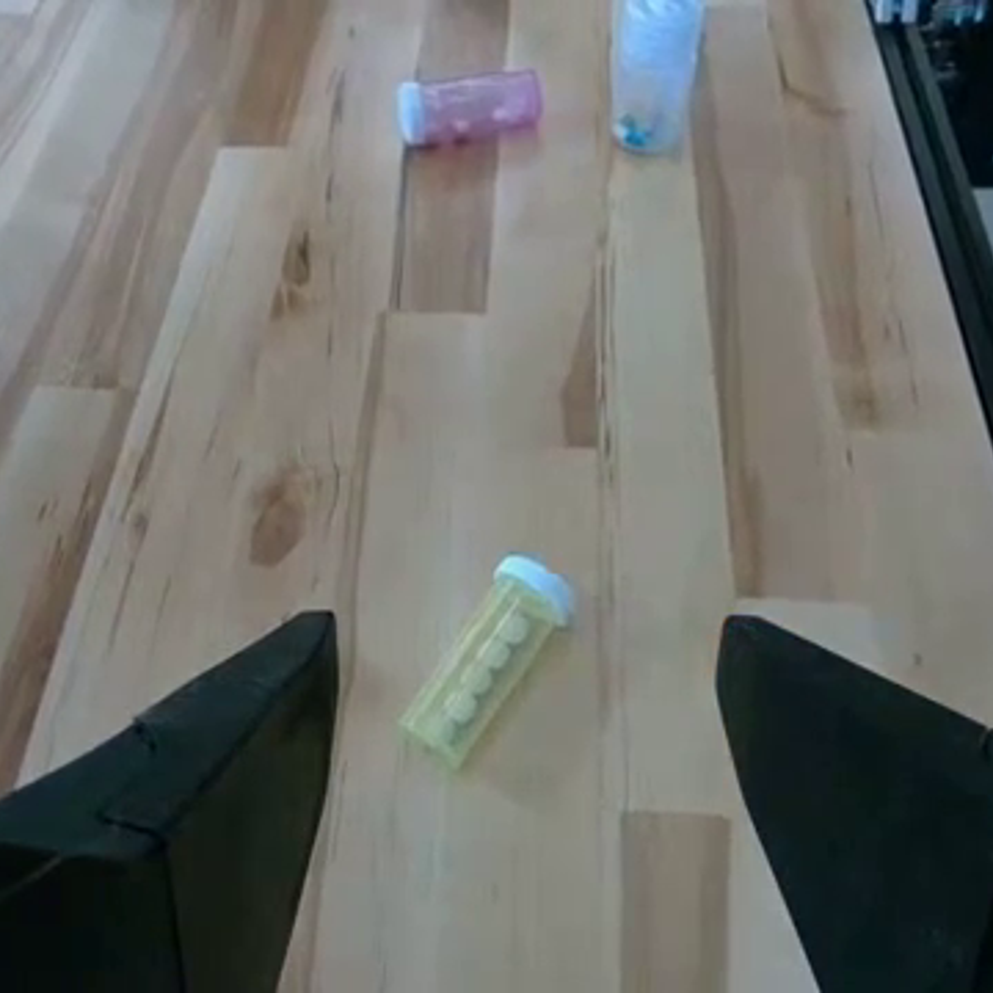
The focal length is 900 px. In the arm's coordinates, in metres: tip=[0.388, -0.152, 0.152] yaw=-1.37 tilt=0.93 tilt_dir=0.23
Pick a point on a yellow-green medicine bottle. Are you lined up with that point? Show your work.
Yellow-green medicine bottle: pixel (528, 605)
Going straight down, the gripper lands at: (531, 898)
Gap right in the image ≈ 0.002 m
Gap up in the image ≈ 0.087 m
Image right, in the arm's axes = (cos(yaw), sin(yaw)) = (cos(-1.37), sin(-1.37)) = (0.199, -0.980)
Image up, in the arm's axes = (-sin(yaw), cos(yaw)) = (0.980, 0.199)
Move = gap right * image right + gap up * image up = 0.002 * (0.199, -0.980) + 0.087 * (0.980, 0.199) = (0.086, 0.015) m
New position = tip + move = (0.388, -0.152) + (0.086, 0.015) = (0.474, -0.137) m
Distance to move = sqrt(0.086^2 + 0.015^2) = 0.087 m
Lined up (within 0.02 m)? 0.087 >= 0.02, so no
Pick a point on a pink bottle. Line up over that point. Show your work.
Pink bottle: pixel (467, 108)
Going straight down, the gripper lands at: (531, 898)
Gap right in the image ≈ -0.014 m
Gap up in the image ≈ 0.325 m
Image right, in the arm's axes = (cos(yaw), sin(yaw)) = (cos(-1.37), sin(-1.37)) = (0.199, -0.980)
Image up, in the arm's axes = (-sin(yaw), cos(yaw)) = (0.980, 0.199)
Move = gap right * image right + gap up * image up = -0.014 * (0.199, -0.980) + 0.325 * (0.980, 0.199) = (0.316, 0.078) m
New position = tip + move = (0.388, -0.152) + (0.316, 0.078) = (0.704, -0.074) m
Distance to move = sqrt(0.316^2 + 0.078^2) = 0.325 m
Lined up before moving (within 0.02 m)? 0.325 >= 0.02, so no
